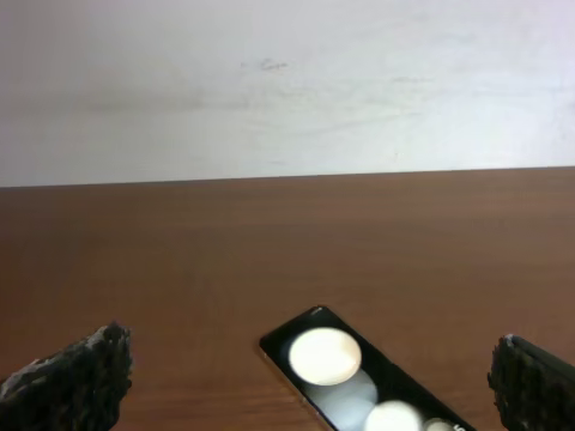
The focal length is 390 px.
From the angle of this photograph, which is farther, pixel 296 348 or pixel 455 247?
pixel 455 247

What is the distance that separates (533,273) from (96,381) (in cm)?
41.6

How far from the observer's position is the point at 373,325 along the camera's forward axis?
1.108 feet

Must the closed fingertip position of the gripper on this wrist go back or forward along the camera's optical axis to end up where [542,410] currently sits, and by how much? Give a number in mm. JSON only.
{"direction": "back", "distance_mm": 19}

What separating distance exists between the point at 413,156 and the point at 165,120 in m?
0.384

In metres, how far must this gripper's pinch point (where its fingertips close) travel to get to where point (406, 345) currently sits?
0.249

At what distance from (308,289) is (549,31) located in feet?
1.601

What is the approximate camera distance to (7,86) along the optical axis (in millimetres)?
583

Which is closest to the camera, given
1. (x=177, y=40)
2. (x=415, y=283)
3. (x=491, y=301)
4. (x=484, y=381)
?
(x=484, y=381)

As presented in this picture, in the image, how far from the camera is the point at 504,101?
555mm

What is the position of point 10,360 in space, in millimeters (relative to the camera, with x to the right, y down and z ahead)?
(-228, 120, 337)

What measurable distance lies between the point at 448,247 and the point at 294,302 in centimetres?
19.2

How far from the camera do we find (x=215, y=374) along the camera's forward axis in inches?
12.09

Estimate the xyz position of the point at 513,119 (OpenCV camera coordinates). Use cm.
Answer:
(34.5, -14.8, 56.6)

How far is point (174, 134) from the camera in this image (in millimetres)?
606

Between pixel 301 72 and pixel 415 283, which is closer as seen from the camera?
pixel 415 283

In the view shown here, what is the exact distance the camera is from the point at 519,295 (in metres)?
0.353

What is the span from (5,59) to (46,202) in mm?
203

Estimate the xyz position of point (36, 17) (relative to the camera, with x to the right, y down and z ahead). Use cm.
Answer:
(-33.0, -26.2, 53.7)

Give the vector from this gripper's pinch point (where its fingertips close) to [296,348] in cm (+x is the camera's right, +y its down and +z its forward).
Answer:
(0.1, 7.6, 22.6)

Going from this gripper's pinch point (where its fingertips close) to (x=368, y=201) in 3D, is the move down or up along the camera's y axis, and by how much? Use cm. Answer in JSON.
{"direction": "up", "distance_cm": 5.3}

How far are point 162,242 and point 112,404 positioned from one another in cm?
40.8

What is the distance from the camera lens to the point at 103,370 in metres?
0.087

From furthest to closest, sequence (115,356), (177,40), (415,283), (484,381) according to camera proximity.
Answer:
(177,40) > (415,283) > (484,381) > (115,356)

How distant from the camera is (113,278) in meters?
0.427

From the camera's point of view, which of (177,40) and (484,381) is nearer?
(484,381)

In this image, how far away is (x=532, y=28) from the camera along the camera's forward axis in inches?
19.93
